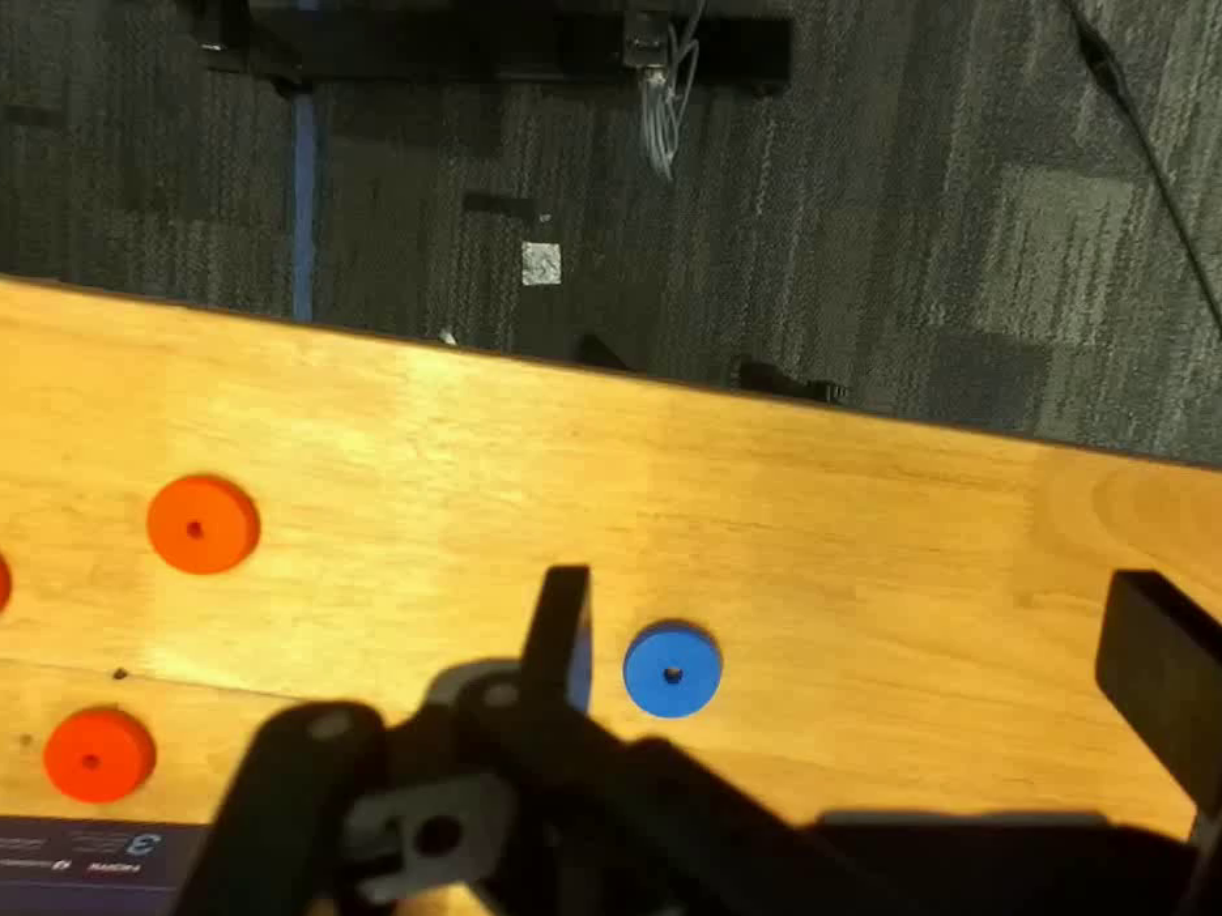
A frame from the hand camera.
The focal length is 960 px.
[request] Could you tell me the width of the blue disc at (671,668)? A rough figure will do. Tell me briefly.
[reply] Somewhere near 4 cm.
